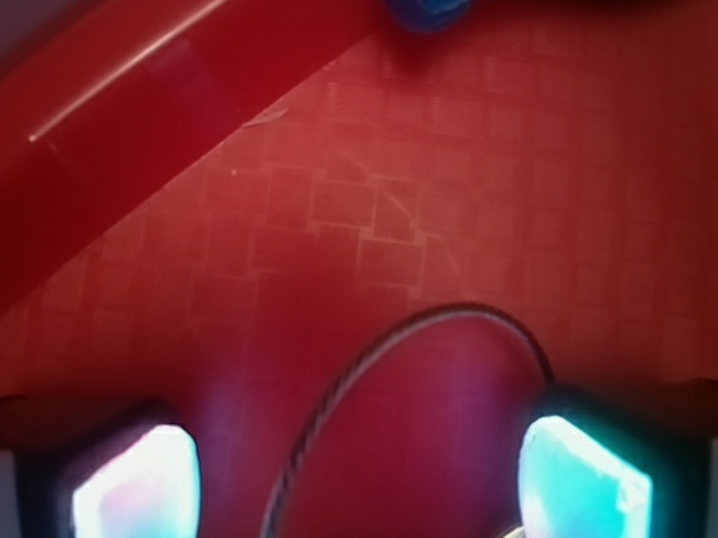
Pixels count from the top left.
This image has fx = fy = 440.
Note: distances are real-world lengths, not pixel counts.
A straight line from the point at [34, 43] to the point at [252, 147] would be 1.3 in long.
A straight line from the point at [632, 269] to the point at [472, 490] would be 1.8 in long.
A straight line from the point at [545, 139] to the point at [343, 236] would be 1.5 in long.
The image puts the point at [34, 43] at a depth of 2.1 in.
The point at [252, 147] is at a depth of 2.8 in.
